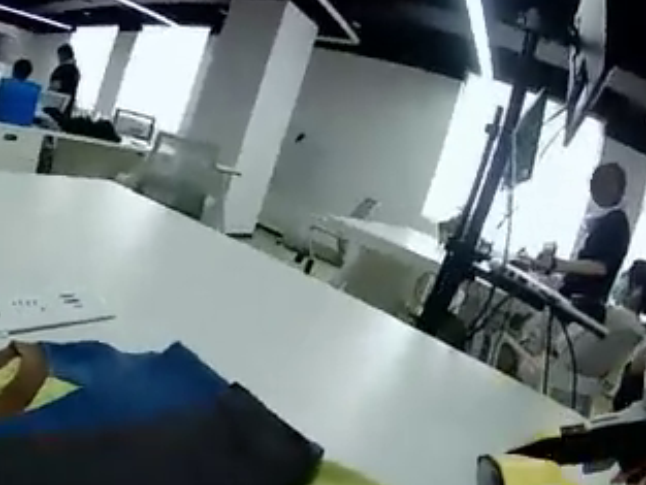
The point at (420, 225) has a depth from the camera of 4.62 m.
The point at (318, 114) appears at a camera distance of 5.01 m.
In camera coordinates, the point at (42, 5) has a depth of 4.78 m.
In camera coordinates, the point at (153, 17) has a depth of 5.07 m.
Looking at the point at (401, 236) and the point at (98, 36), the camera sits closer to the point at (401, 236).
